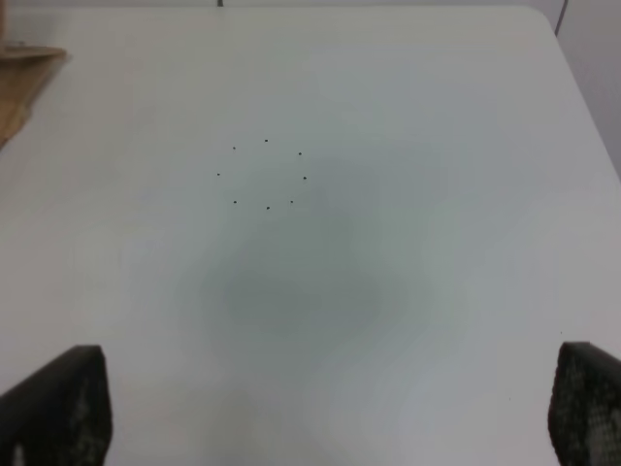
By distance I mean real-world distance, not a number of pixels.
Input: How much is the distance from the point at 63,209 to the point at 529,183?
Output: 39.9cm
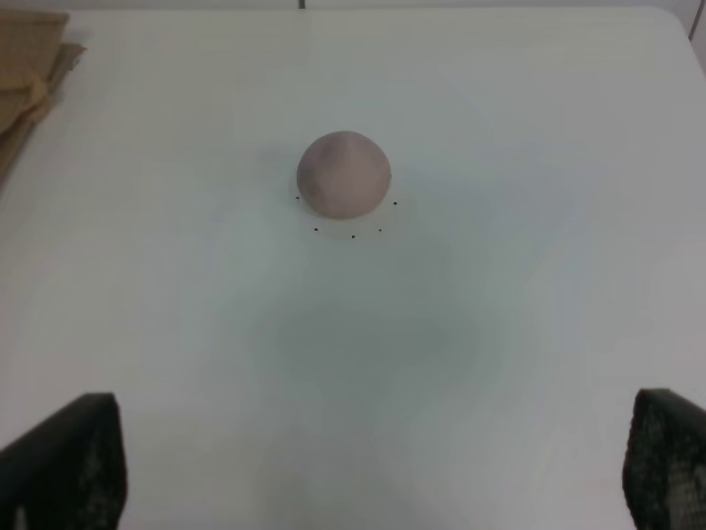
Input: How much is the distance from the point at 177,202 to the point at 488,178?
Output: 24.8cm
